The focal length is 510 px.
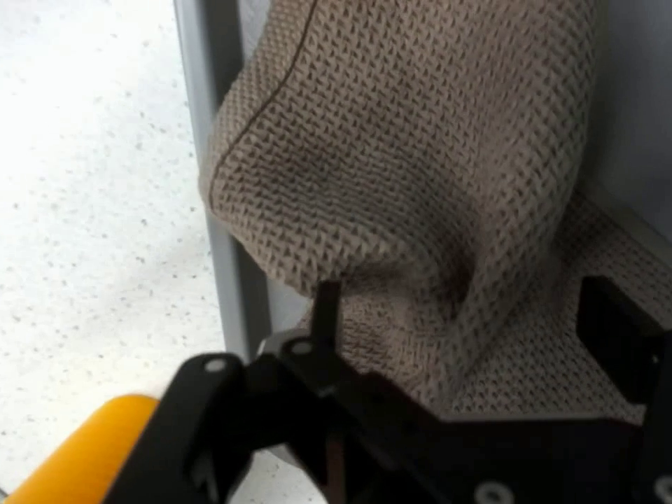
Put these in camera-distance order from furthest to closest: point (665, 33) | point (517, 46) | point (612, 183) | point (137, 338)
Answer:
point (137, 338) → point (612, 183) → point (665, 33) → point (517, 46)

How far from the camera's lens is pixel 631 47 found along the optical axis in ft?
0.65

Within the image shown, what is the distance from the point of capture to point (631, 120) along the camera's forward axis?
8.18 inches

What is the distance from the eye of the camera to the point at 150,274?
0.852ft

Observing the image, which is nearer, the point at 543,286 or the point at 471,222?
the point at 471,222

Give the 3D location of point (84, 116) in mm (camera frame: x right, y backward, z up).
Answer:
(-110, -231, 60)

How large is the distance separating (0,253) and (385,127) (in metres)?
0.20

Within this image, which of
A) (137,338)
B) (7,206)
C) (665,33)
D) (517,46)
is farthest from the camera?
(137,338)

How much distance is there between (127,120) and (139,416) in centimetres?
15.3

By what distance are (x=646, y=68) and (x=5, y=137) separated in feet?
0.91

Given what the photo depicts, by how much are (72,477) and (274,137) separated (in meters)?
0.18

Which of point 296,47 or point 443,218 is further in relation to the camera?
point 296,47

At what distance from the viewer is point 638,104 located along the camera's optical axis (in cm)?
20.5

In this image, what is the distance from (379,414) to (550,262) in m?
0.16

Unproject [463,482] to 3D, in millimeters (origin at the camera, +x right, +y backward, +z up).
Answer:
(18, -71, -32)

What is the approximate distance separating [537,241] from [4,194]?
239mm

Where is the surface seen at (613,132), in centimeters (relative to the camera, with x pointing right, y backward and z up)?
(11.8, -21.0, 5.1)

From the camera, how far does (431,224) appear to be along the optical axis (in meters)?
0.18

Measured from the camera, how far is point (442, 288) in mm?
172

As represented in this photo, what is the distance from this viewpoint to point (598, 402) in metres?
0.21

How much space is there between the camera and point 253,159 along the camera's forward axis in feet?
0.64

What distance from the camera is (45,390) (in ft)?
0.97
